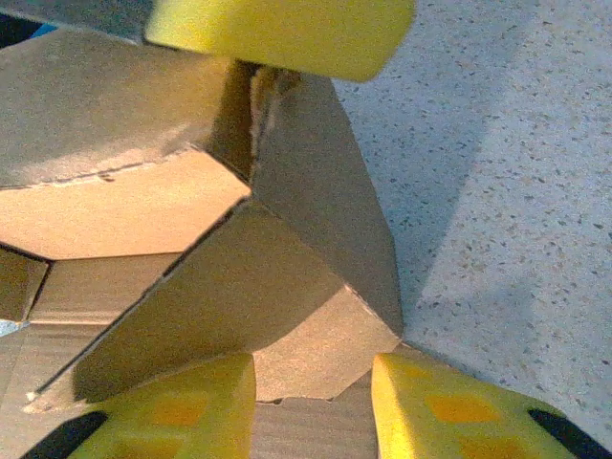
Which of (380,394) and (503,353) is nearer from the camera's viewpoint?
(380,394)

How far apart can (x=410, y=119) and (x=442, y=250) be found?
0.294ft

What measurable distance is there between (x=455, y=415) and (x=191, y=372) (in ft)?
0.175

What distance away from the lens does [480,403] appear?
68 millimetres

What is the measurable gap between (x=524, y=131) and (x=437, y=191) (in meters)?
0.058

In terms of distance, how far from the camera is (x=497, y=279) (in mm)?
181

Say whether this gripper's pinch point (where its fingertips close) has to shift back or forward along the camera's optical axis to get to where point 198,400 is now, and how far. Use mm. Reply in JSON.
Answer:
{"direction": "back", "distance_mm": 24}

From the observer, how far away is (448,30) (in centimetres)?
25.2

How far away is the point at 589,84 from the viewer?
7.98 inches

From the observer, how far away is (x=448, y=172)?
21.2 cm

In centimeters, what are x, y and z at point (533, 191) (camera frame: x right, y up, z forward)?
(11.6, 2.1, 19.1)

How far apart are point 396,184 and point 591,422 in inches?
5.57

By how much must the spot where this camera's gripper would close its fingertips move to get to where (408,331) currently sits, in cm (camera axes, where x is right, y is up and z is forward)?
(4.9, -1.4, 9.4)

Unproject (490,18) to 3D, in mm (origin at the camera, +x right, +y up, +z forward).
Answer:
(120, 141, 243)

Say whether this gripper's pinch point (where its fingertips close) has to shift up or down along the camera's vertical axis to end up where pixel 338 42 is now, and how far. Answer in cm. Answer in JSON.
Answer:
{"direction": "up", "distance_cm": 6.3}

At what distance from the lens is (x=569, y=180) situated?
7.37 inches

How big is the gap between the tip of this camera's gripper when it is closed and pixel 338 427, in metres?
0.106

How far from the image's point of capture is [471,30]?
0.805 feet

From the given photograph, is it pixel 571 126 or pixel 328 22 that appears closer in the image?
pixel 328 22

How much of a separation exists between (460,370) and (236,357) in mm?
127

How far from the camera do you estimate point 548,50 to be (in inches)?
8.65

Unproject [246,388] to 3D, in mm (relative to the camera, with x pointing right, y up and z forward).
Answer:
(-14, -35, 83)

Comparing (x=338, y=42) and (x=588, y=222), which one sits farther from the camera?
(x=588, y=222)

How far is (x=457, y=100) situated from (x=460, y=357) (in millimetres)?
151

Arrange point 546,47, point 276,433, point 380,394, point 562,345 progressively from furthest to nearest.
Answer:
point 546,47
point 276,433
point 562,345
point 380,394

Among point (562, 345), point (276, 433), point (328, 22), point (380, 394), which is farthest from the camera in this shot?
point (276, 433)

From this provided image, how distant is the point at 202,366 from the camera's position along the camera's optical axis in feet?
0.272
